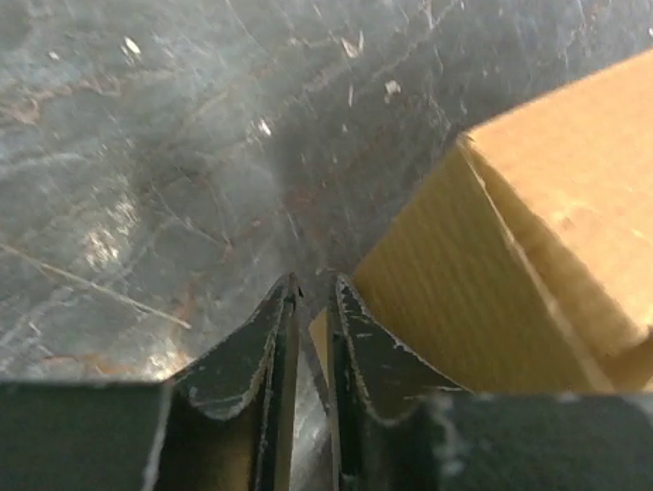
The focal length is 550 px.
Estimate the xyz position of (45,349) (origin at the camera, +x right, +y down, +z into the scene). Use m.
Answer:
(-0.073, 0.027, 0.144)

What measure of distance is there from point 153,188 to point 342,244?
7.5 cm

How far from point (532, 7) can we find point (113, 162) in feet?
0.768

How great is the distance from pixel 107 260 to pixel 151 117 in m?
0.043

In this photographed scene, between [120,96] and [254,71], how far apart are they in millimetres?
46

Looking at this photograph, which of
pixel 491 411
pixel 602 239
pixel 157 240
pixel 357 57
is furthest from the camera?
pixel 357 57

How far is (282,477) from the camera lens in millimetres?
106

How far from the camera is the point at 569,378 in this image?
10.0cm

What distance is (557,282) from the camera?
0.099 metres

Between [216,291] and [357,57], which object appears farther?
[357,57]

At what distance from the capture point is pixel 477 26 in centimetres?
25.3

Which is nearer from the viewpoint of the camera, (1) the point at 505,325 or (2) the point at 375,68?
(1) the point at 505,325

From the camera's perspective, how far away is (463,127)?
9.78 inches

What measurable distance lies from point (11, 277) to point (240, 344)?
77mm

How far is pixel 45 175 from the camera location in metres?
0.142

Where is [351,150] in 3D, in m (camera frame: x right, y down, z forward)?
(0.009, -0.036, 0.208)

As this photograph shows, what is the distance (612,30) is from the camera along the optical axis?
34.0cm

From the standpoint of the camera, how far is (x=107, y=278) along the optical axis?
153 millimetres

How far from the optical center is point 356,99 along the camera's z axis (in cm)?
20.8

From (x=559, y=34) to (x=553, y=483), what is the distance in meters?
0.319

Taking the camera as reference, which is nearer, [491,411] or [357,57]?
[491,411]

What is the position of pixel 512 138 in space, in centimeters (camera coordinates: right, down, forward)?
(3.6, -2.1, 10.8)

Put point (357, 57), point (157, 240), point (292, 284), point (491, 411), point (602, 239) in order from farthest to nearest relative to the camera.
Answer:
point (357, 57)
point (157, 240)
point (292, 284)
point (602, 239)
point (491, 411)
